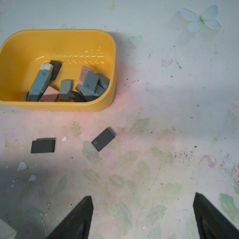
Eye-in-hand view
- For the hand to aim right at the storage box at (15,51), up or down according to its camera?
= up
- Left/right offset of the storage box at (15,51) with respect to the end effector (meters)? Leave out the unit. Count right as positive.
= -0.283
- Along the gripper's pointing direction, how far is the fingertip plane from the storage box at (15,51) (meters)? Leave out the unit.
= 0.273
